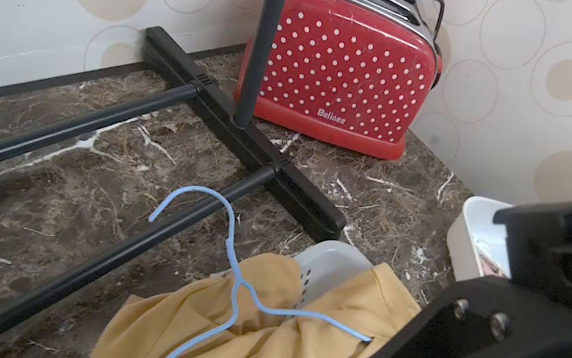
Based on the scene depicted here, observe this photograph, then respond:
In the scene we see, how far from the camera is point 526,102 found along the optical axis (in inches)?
25.97

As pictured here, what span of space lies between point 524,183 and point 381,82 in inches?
13.64

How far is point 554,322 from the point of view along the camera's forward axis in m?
0.093

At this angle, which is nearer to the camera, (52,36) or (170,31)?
(52,36)

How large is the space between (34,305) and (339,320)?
10.18 inches

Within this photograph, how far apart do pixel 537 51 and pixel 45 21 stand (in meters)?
0.691

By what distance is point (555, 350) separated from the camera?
8.5 cm

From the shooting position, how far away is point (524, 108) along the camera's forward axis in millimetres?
665

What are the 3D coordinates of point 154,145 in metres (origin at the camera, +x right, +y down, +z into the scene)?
(-0.162, -0.036, 0.559)

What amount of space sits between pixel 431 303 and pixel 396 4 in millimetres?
532

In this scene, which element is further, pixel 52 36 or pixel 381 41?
pixel 52 36

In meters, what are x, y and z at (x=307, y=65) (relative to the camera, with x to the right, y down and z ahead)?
(0.033, -0.140, 0.574)

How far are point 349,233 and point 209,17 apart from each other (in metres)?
0.406

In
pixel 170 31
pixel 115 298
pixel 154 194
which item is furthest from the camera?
pixel 170 31

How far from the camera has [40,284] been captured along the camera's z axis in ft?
1.238

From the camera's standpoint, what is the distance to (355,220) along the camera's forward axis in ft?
1.898

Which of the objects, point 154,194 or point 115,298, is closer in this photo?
point 115,298

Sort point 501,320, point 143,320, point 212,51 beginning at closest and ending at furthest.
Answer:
point 501,320 < point 143,320 < point 212,51

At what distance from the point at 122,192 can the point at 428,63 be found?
16.40 inches

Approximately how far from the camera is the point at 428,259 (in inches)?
22.43

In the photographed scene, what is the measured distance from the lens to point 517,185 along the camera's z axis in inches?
27.80

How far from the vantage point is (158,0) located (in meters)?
0.644

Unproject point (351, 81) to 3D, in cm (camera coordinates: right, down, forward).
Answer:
(9.5, -12.4, 58.0)
